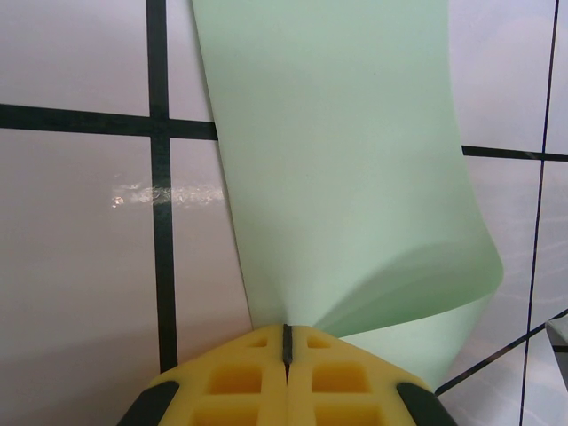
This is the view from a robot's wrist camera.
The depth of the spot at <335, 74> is 9.8 cm.
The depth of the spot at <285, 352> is 7.4 cm.
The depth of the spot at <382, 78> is 10.8 cm.
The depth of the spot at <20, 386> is 6.3 cm.
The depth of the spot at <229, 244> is 8.4 cm.
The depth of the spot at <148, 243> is 7.3 cm.
